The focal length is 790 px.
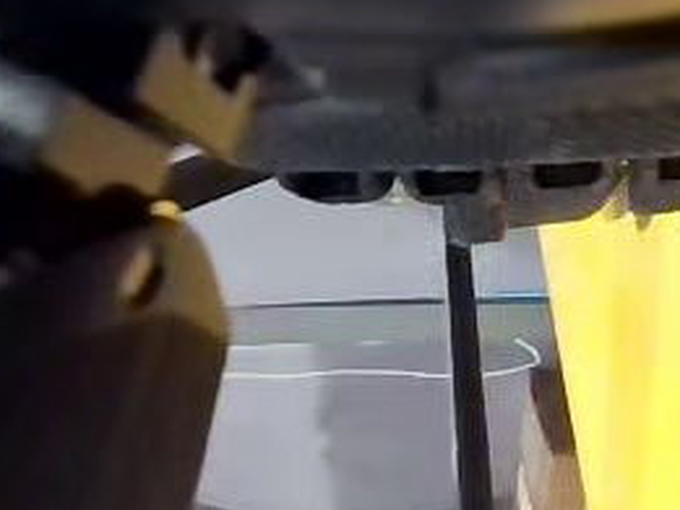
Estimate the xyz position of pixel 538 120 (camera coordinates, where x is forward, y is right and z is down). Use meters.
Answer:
(0.064, 0.016, -0.011)

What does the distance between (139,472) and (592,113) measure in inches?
1.75

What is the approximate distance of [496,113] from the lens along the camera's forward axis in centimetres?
6.4

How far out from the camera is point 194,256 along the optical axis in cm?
6.4

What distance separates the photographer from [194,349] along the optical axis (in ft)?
0.206

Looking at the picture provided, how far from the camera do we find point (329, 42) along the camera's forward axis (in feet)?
0.187

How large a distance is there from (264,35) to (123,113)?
0.011 meters

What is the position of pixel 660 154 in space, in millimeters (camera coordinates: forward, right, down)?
(71, 29, -9)

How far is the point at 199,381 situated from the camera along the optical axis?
64 mm

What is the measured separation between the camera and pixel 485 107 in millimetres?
63

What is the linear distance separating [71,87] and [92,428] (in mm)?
22

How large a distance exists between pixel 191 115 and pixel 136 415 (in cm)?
2.2

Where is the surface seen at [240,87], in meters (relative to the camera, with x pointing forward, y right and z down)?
(0.062, -0.007, -0.012)

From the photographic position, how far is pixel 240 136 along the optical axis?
0.230ft

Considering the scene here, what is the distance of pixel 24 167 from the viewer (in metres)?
0.054

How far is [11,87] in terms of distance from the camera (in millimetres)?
53
